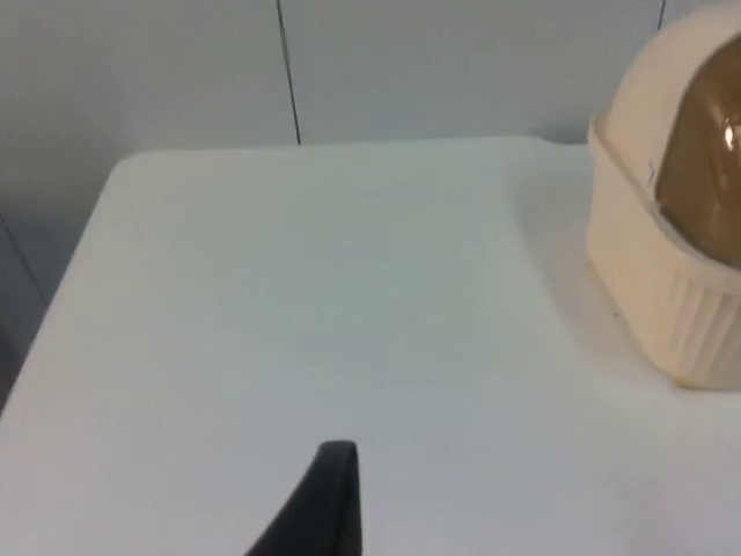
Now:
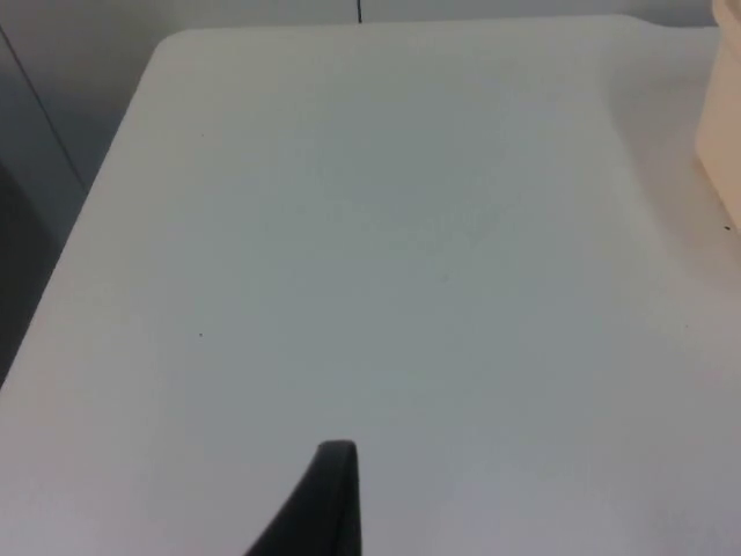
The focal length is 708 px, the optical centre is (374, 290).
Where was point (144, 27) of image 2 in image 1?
[102, 152]
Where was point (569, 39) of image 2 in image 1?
[479, 157]
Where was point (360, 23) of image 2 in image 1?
[300, 144]
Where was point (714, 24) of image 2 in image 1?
[602, 140]
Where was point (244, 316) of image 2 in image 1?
[203, 413]
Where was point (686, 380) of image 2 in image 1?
[584, 449]
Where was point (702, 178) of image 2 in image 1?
[593, 275]
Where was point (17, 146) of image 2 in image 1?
out of view
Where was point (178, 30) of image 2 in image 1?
[135, 155]
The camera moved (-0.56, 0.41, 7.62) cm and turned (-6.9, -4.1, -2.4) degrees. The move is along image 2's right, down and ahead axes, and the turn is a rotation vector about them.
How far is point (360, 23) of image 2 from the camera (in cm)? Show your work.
Same point in image 1: (300, 144)
Lens distortion: small
Without the rotation = (300, 144) rotated by (6.9, 4.1, 2.4) degrees = (358, 51)
Disparity in y = 51 - 23 = 28 px
Pixels from centre = 51 - 290 = -239 px
Depth = (focal length * move down - pixels from centre * move ahead) / disparity = (708 * 0.41 - (-239) * 7.62) / 28 = (290.28 - (-1821.18)) / 28 = 2111.46 / 28 = 75.4 cm
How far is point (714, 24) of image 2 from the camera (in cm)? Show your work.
Same point in image 1: (602, 140)
Lens distortion: small
Without the rotation = (602, 140) rotated by (6.9, 4.1, 2.4) degrees = (677, 54)
Disparity in x = 677 - 714 = -37 px
Pixels from centre = 677 - 374 = 303 px
Depth = (focal length * move right - pixels from centre * move ahead) / disparity = (708 * (-0.56) - 303 * 7.62) / (-37) = (-396.48 - 2308.86) / (-37) = -2705.34 / (-37) = 73.1 cm
